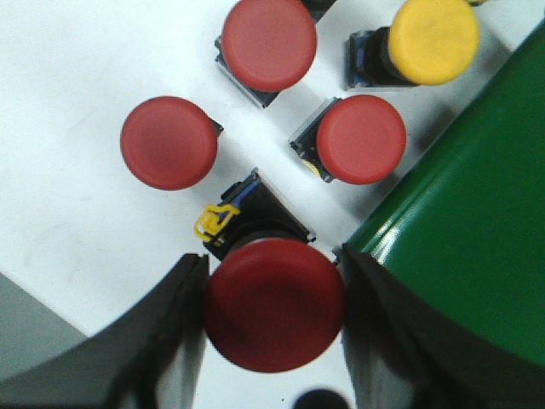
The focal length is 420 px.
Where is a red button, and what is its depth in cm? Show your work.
Location: (275, 298)
Endpoints: (205, 305), (344, 305)
Size in pixels = 344 − 205 = 139 px
Real size ≈ 3.7 cm
Distance from the camera = focal length × real size ÷ size in pixels = 420 × 3.7 ÷ 139 = 11.2 cm
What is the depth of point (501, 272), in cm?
19.7
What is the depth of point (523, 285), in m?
0.199
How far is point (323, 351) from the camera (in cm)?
11.2
